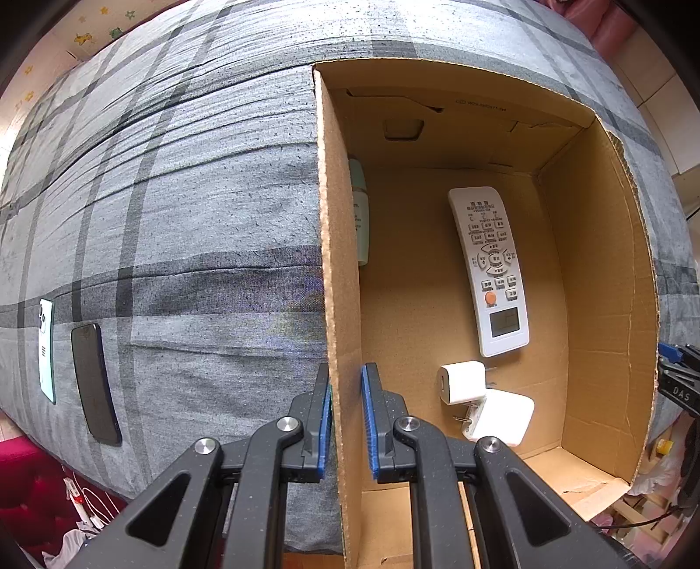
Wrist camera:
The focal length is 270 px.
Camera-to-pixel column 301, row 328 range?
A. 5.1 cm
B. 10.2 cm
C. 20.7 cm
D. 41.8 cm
C.
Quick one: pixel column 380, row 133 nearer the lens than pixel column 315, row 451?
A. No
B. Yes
A.
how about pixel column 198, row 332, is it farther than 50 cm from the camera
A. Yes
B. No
B.
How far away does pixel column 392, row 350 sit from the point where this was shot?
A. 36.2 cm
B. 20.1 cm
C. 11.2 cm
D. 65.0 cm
B.
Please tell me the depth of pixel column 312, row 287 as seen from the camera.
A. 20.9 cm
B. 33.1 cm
A.
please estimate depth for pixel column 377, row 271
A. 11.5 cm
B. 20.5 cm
B.
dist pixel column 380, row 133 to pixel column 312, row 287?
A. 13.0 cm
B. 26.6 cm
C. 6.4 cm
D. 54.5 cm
A.
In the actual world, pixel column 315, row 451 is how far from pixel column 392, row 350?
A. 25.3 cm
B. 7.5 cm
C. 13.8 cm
C.
